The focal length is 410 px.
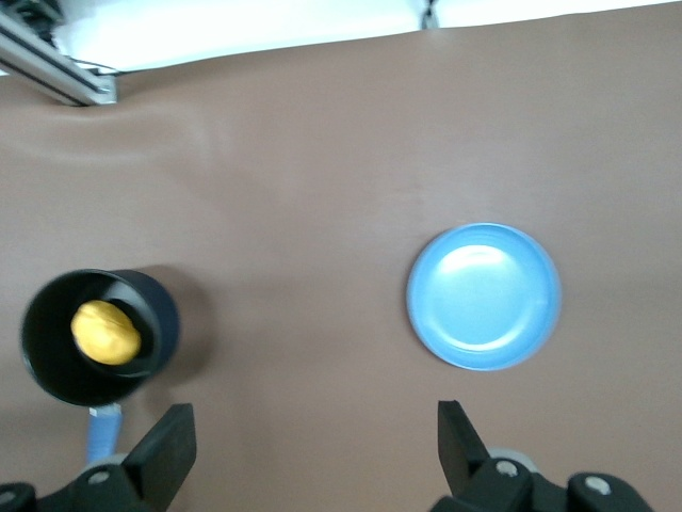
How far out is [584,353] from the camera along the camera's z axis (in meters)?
0.566

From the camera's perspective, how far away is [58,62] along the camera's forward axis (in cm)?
48.1

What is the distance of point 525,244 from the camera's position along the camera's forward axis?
552 millimetres

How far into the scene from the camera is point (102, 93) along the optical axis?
56.4 cm

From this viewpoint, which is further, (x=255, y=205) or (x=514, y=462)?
(x=255, y=205)

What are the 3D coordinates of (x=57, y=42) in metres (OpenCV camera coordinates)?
(-0.401, -0.302, 0.573)

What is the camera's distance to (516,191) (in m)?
0.564

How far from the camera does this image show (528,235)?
22.24 inches

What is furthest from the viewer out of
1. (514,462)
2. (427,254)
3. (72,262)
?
(72,262)

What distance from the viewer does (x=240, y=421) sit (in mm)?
581

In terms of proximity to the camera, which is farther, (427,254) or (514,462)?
(427,254)

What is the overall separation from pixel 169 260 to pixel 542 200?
0.525 metres

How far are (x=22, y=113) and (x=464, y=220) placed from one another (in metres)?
0.639

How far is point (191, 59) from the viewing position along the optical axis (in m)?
0.571

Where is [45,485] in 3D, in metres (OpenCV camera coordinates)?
(-0.429, 0.328, 0.588)

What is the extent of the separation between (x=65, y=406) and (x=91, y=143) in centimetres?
37.9

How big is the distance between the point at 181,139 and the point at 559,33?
541 mm
